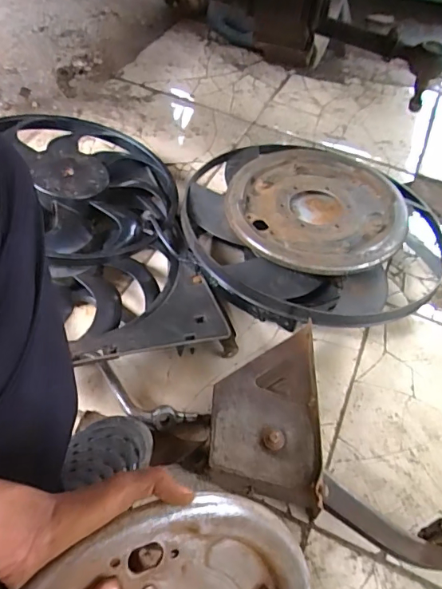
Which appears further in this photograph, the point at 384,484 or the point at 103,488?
the point at 384,484

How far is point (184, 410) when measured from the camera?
2.085ft

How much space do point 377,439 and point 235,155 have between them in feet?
1.786

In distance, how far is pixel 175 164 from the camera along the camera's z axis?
937mm

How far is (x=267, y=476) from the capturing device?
53.6 centimetres

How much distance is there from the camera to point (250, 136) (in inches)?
39.97

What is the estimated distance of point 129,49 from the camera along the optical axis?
1.148 meters

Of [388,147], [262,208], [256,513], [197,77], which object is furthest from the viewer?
[197,77]

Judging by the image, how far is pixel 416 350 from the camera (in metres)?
0.718

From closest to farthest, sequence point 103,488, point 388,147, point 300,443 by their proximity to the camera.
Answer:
point 103,488 → point 300,443 → point 388,147

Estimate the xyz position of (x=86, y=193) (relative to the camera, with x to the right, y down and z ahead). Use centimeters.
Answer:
(-21.5, -16.1, 73.1)

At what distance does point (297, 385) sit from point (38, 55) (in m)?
1.021

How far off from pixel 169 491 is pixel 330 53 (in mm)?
1155

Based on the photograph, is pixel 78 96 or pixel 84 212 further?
pixel 78 96

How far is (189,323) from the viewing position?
674mm

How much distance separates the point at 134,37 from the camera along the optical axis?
1.169 m

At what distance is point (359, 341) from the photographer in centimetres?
72.4

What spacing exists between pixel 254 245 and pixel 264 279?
55 millimetres

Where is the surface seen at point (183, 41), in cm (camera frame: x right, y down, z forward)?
(-9.5, -64.8, 117.2)

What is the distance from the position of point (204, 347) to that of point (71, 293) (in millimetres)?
224

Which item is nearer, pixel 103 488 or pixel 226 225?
pixel 103 488

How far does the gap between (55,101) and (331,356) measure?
0.835 meters

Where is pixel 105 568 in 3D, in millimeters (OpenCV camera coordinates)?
(-89, 211, 353)
